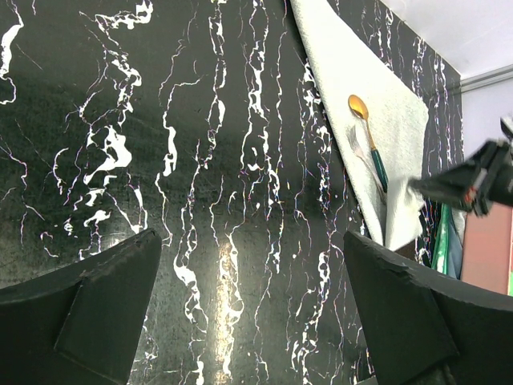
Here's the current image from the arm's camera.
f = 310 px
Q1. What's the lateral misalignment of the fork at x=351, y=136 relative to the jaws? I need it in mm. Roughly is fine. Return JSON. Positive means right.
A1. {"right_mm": 155}

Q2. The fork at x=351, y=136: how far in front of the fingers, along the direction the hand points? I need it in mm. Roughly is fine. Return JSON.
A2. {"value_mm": 328}

